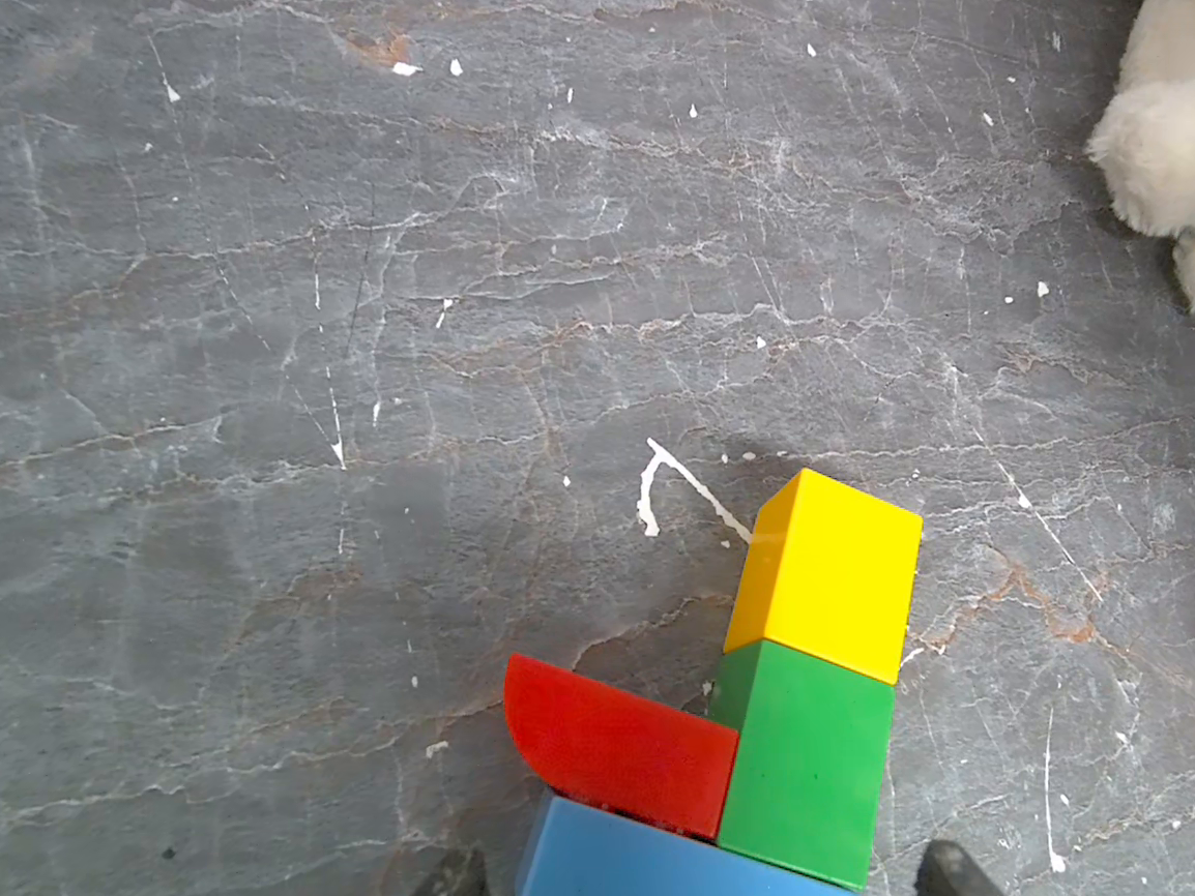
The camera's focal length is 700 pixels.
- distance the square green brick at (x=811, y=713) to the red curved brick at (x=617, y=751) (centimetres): 4.1
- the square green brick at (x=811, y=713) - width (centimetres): 3.1
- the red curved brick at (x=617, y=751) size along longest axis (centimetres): 4.5
